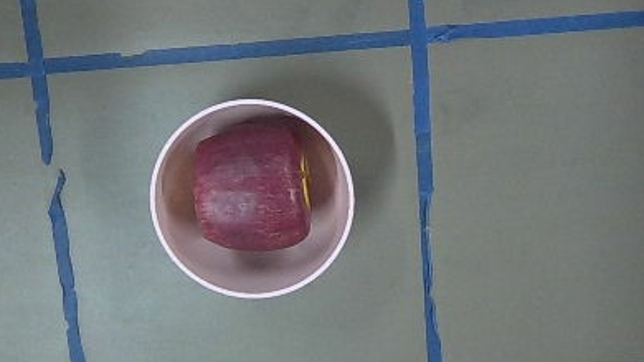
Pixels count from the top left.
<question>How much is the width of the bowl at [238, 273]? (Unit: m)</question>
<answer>About 0.120 m</answer>
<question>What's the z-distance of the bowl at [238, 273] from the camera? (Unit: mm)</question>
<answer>About 472 mm</answer>
